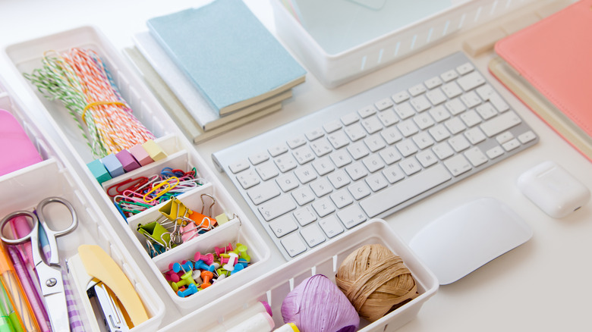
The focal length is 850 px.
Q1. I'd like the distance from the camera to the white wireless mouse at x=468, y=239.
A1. 72 cm

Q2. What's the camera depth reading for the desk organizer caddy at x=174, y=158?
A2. 74 cm

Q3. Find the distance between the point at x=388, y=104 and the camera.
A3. 82 cm

